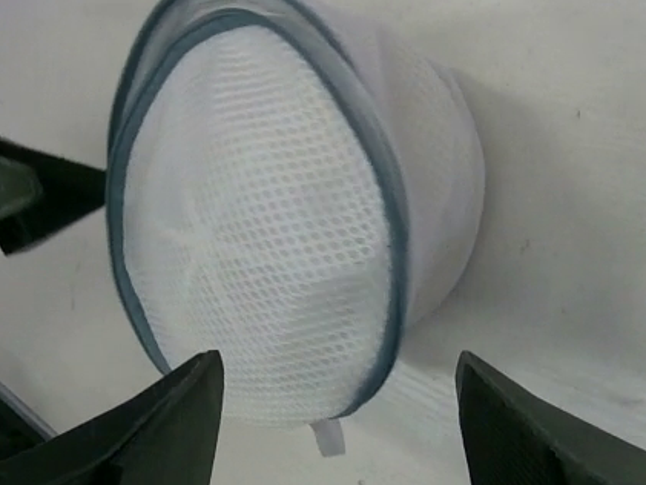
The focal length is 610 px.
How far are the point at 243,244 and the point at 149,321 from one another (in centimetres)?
6.9

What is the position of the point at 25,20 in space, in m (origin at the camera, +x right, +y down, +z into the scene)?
(-0.299, -0.223, 0.623)

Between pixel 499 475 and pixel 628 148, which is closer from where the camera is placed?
pixel 499 475

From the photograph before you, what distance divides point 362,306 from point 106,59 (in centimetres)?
41.4

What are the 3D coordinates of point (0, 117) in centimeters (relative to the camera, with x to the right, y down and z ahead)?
(-33.6, -13.0, 64.2)

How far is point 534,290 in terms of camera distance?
280 mm

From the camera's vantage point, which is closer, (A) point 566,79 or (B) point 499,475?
(B) point 499,475

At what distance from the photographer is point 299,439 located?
362mm

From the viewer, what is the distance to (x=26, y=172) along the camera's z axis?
0.784 ft

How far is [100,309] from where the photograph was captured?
503mm

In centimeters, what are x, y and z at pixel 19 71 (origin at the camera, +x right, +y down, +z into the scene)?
(-30.7, -17.2, 62.3)

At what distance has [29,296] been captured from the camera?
1.906 feet

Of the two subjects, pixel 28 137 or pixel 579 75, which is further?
pixel 28 137

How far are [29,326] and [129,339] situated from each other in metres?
0.16

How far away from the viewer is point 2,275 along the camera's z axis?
2.033 feet

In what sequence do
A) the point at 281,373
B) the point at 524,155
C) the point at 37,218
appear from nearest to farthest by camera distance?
the point at 281,373
the point at 524,155
the point at 37,218

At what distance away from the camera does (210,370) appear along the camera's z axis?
0.13 m

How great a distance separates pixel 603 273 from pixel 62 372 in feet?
1.51

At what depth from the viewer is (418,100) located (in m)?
0.23

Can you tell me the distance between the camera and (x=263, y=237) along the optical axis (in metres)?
0.21

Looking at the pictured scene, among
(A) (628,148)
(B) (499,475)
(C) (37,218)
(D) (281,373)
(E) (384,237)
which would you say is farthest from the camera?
(C) (37,218)

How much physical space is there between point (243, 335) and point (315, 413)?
4.0cm

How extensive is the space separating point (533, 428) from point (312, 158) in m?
0.13
